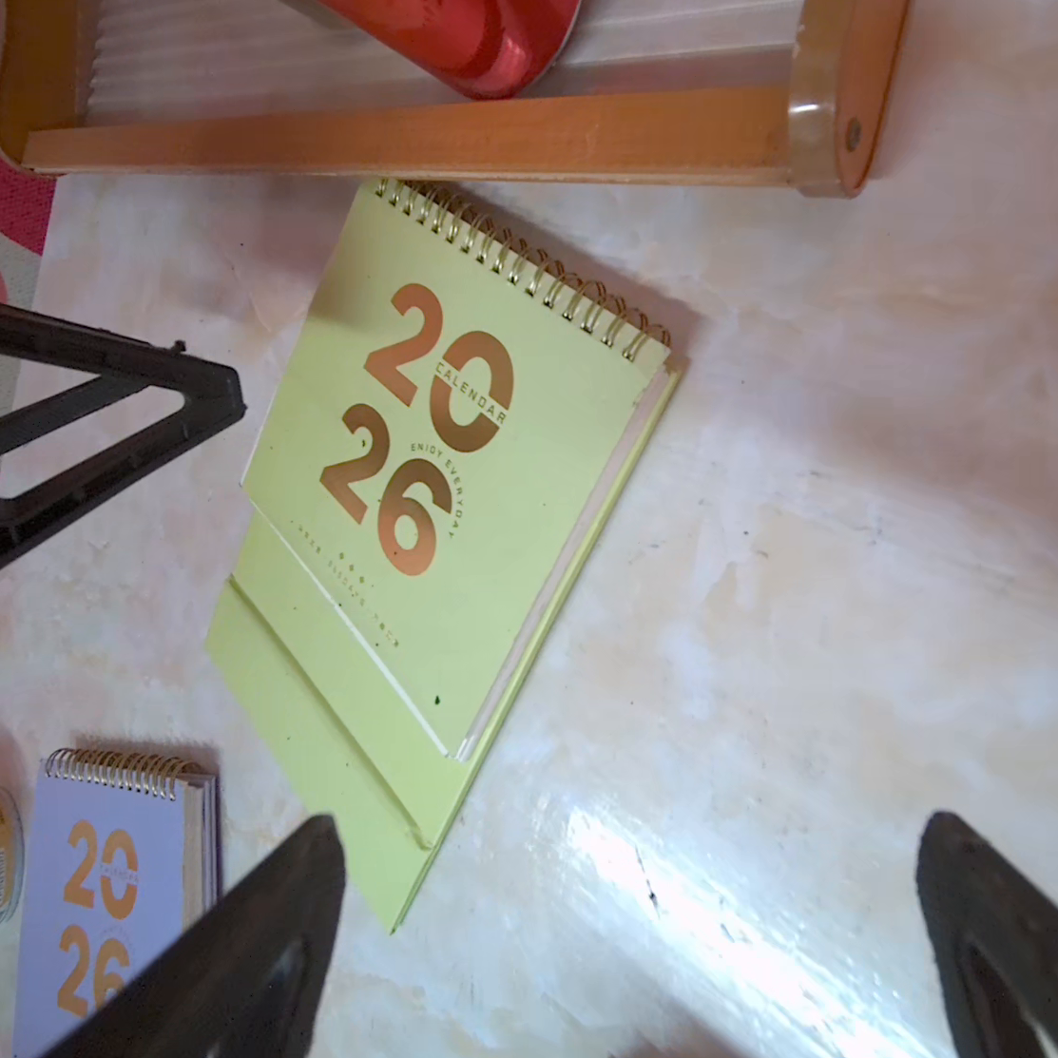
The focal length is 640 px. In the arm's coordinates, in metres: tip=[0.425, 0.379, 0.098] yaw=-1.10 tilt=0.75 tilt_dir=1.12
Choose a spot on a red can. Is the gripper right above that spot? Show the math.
Red can: pixel (471, 4)
Going straight down, the gripper lands at: (779, 736)
Error right in the picture ≈ -0.072 m
Error up in the picture ≈ 0.188 m
Picture right, in the arm's axes = (cos(yaw), sin(yaw)) = (cos(-1.10), sin(-1.10)) = (0.454, -0.891)
Picture up, in the arm's axes = (-sin(yaw), cos(yaw)) = (0.891, 0.454)
Move = error right × picture right + error up × picture up = -0.072 × (0.454, -0.891) + 0.188 × (0.891, 0.454) = (0.135, 0.150) m
Target = tip + move = (0.425, 0.379) + (0.135, 0.150) = (0.560, 0.529) m
Distance to move = √(0.135² + 0.150²) = 0.202 m
Lined up (within 0.02 m)? 0.202 ≥ 0.02, so no
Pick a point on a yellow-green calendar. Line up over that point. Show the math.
Yellow-green calendar: pixel (477, 388)
Going straight down, the gripper lands at: (779, 736)
Error right in the picture ≈ -0.092 m
Error up in the picture ≈ 0.094 m
Picture right, in the arm's axes = (cos(yaw), sin(yaw)) = (cos(-1.10), sin(-1.10)) = (0.454, -0.891)
Picture up, in the arm's axes = (-sin(yaw), cos(yaw)) = (0.891, 0.454)
Move = error right × picture right + error up × picture up = -0.092 × (0.454, -0.891) + 0.094 × (0.891, 0.454) = (0.042, 0.125) m
Target = tip + move = (0.425, 0.379) + (0.042, 0.125) = (0.467, 0.504) m
Distance to move = √(0.042² + 0.125²) = 0.132 m
Lined up already (within 0.02 m)? 0.132 ≥ 0.02, so no
